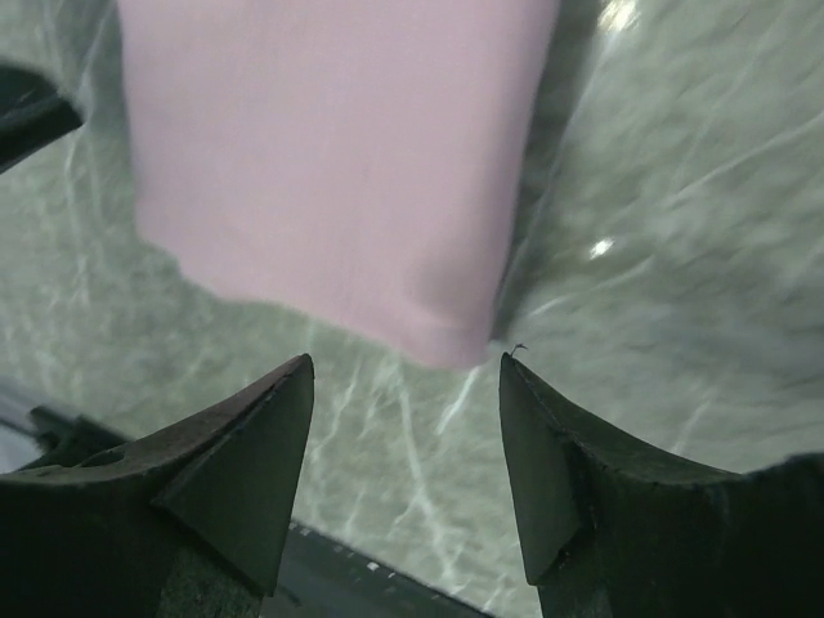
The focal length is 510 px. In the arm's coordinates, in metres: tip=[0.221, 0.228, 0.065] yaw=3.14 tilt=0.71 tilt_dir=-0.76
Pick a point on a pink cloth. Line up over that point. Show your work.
Pink cloth: pixel (327, 147)
Spot straight below the gripper: (464, 323)
Error right in the image ≈ -0.050 m
Error up in the image ≈ 0.058 m
Image right, in the arm's axes = (cos(yaw), sin(yaw)) = (cos(3.14), sin(3.14)) = (-1.000, 0.002)
Image up, in the arm's axes = (-sin(yaw), cos(yaw)) = (-0.002, -1.000)
Move = error right × image right + error up × image up = -0.050 × (-1.000, 0.002) + 0.058 × (-0.002, -1.000) = (0.050, -0.058) m
New position = tip + move = (0.221, 0.228) + (0.050, -0.058) = (0.271, 0.170) m
Length of the move = √(0.050² + (-0.058)²) = 0.077 m
Lined up to begin with (within 0.02 m)? 0.077 ≥ 0.02, so no
